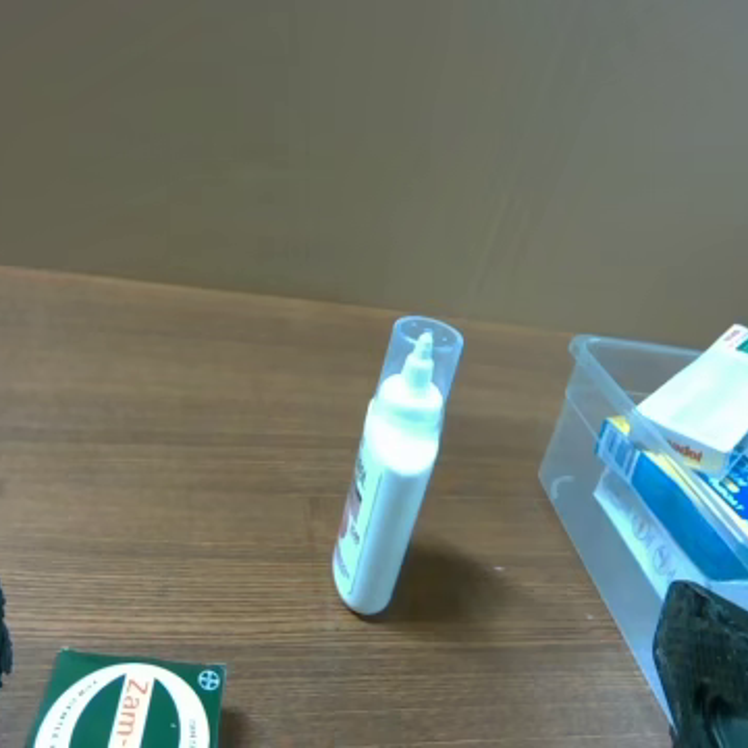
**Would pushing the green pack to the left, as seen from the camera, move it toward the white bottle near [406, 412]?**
No

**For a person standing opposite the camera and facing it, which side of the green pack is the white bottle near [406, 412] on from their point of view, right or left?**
Left

